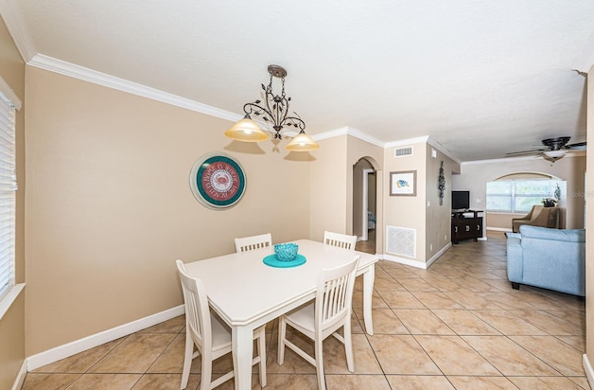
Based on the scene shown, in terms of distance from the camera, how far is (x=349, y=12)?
122 centimetres

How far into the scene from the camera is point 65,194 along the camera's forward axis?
1.76 m

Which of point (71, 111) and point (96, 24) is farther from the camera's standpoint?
point (71, 111)

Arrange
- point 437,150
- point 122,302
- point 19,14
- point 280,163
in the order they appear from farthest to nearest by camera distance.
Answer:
1. point 437,150
2. point 280,163
3. point 122,302
4. point 19,14

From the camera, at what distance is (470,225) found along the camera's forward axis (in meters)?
5.83

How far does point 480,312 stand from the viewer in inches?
95.1

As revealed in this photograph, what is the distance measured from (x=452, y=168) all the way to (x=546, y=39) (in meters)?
4.85

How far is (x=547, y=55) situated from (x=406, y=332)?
257 cm

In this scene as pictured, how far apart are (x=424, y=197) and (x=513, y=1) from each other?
3.06 meters

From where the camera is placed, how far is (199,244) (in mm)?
2499

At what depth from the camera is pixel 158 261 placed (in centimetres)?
222

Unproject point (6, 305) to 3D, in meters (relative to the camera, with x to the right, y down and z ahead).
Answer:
(-1.74, 0.66, 1.29)

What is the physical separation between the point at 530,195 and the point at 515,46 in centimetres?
817

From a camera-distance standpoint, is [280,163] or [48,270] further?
[280,163]

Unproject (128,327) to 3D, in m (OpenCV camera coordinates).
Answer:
(-1.60, 1.25, 2.05)

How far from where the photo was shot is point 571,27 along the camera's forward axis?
131cm

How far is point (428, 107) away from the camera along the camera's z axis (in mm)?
2510

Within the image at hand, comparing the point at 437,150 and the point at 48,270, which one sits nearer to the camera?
the point at 48,270

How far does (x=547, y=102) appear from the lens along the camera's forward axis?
2.37m

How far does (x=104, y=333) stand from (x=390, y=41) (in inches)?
131

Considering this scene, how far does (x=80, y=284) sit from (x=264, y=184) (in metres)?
2.09

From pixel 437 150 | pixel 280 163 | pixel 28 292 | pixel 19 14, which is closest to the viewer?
pixel 19 14

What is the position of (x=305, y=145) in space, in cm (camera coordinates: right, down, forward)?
(7, -45, 194)
